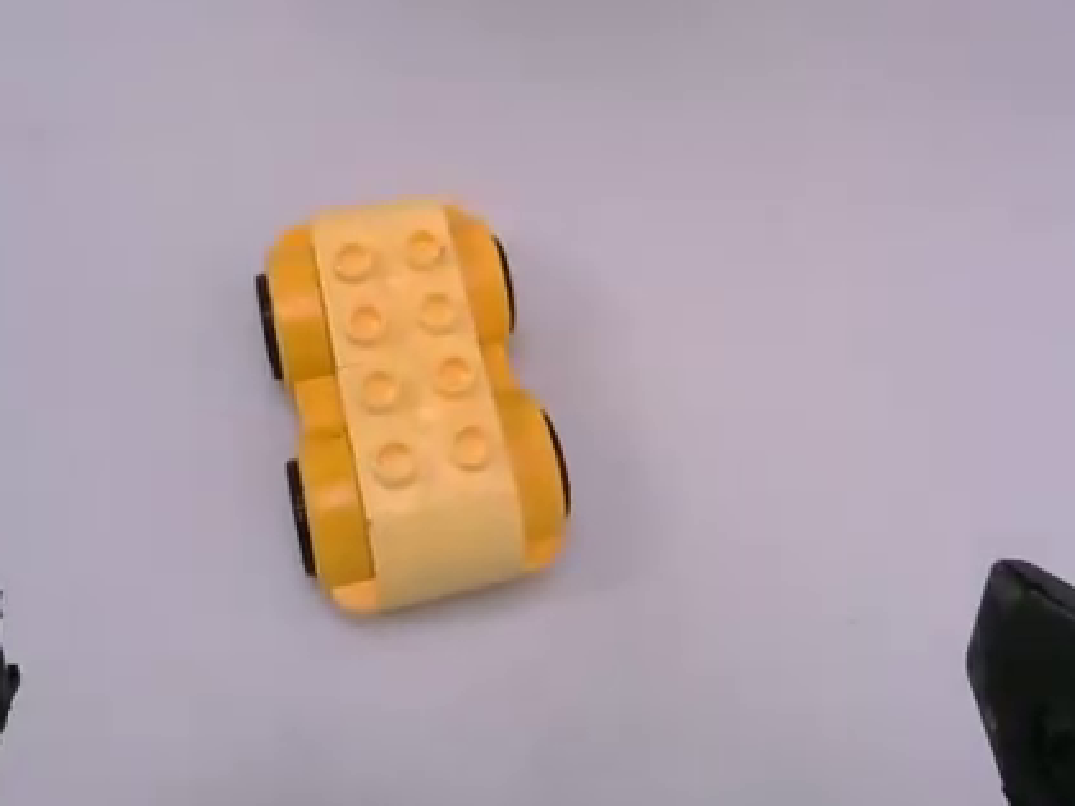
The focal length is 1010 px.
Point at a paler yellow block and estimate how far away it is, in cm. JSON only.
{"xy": [431, 482], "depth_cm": 20.5}
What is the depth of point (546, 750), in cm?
21.8
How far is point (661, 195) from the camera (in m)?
0.29
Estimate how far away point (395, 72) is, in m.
0.30
